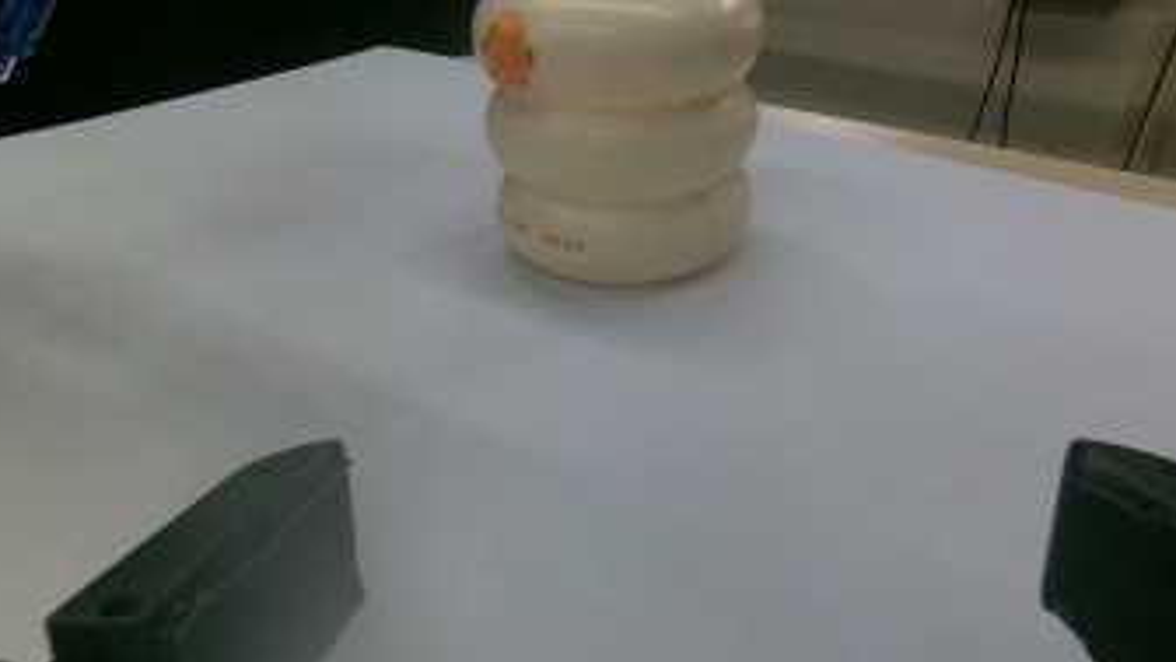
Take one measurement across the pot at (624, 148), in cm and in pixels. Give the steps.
True span ≈ 9.4 cm
Edges: (488, 143), (750, 143)
Apparent span = 750 - 488 = 262 px
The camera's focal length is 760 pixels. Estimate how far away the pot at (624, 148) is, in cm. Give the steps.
Depth = focal length × true span / apparent span = 760 × 9.4 / 262 = 27.3 cm
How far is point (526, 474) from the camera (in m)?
0.207
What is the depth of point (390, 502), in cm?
20.0
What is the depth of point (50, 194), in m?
0.382
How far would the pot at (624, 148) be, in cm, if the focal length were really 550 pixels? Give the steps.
Depth = focal length × true span / apparent span = 550 × 9.4 / 262 = 19.7 cm
